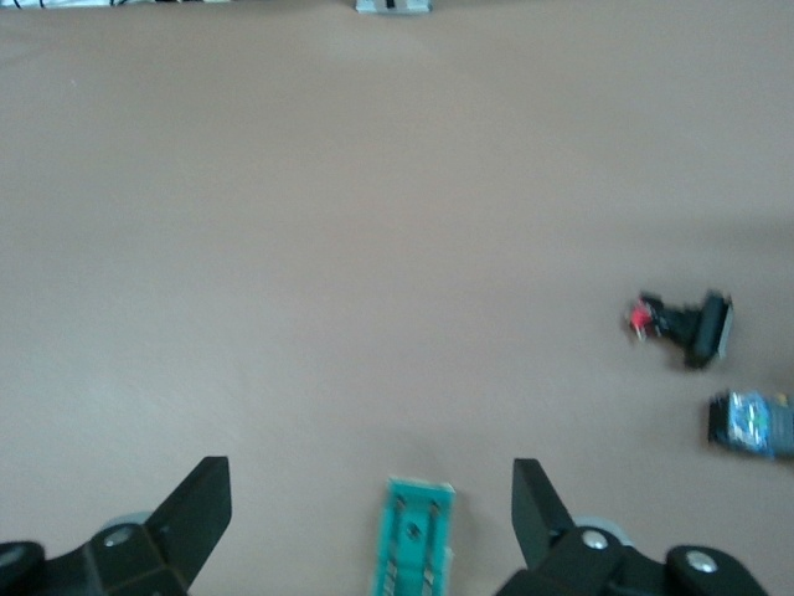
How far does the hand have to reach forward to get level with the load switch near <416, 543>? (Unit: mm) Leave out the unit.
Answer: 114
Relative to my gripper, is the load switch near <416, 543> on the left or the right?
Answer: right
